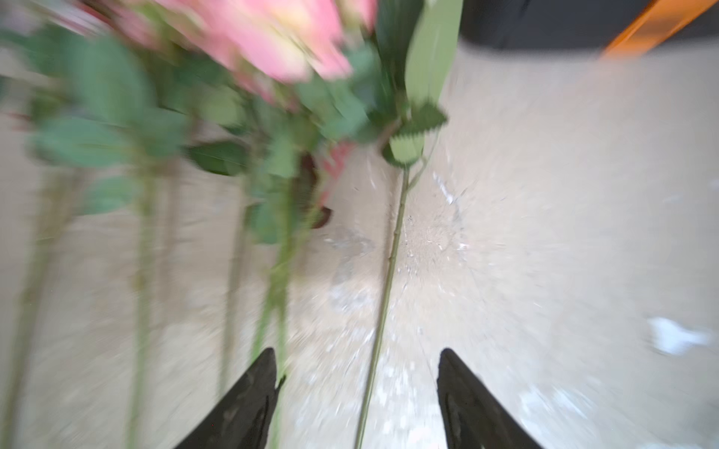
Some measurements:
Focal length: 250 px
What is the Euclidean distance from the gripper fingertips to the thin green stem at (146, 251)? (in m) Return JSON. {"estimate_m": 0.204}
